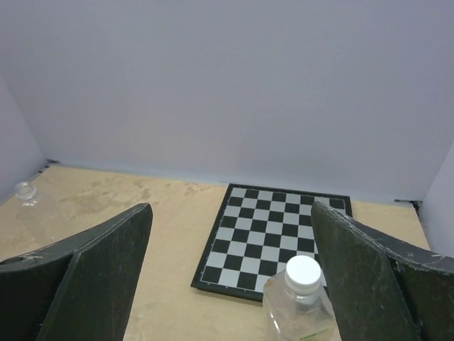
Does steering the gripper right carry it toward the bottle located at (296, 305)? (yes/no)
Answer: Yes
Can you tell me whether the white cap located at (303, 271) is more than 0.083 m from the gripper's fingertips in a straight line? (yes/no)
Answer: Yes
